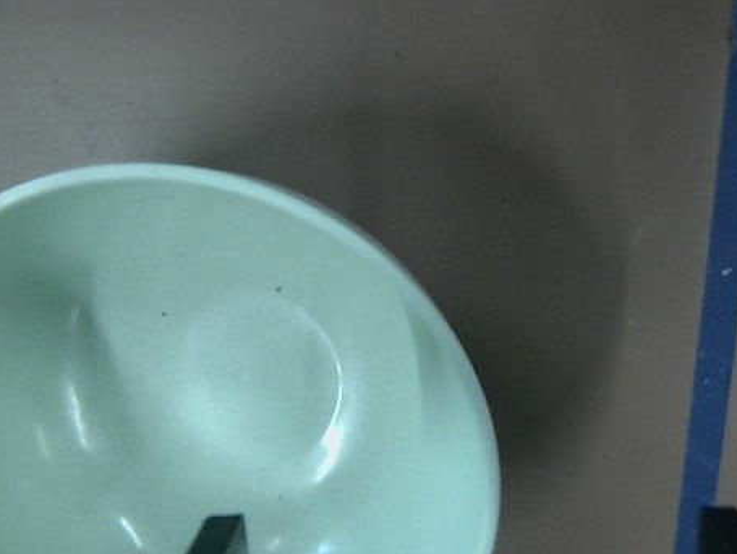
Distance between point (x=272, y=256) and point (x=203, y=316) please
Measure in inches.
Around 1.1 in

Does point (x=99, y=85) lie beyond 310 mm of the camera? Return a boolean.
False

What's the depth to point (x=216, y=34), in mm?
Around 187 mm

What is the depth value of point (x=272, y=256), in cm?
Around 19.3 cm

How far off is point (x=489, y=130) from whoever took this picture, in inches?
Around 7.3 in

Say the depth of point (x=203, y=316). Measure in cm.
Around 20.3 cm

